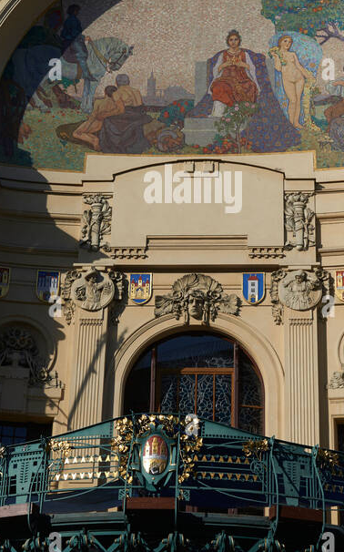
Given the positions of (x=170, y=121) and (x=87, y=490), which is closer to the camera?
(x=87, y=490)

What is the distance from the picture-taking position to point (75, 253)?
24320 millimetres

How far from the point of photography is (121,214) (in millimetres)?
24432

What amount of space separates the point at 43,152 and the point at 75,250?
1927 mm

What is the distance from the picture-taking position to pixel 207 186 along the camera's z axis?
968 inches

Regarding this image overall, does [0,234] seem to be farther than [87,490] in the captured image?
Yes

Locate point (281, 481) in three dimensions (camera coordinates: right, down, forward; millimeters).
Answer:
(1298, 2427, 18219)

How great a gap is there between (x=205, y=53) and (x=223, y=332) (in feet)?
16.6

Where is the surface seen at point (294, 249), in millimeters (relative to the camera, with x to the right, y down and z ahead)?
(1918, -421, 24021)

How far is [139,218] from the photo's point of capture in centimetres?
2440

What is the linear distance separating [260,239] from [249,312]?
3.93 ft

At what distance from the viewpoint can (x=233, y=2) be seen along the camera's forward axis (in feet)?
85.6

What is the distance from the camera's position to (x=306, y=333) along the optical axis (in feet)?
76.8

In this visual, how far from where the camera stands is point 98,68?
2579 cm

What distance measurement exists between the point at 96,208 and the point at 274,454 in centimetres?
743

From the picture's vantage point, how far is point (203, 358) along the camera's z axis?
78.4 feet

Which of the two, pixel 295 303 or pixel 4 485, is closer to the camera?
pixel 4 485

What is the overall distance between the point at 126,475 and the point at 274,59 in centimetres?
1009

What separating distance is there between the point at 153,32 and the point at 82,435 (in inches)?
329

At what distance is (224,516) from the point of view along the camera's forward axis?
1735 centimetres

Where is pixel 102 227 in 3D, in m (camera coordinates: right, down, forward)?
(-1.11, -0.78, 24.44)
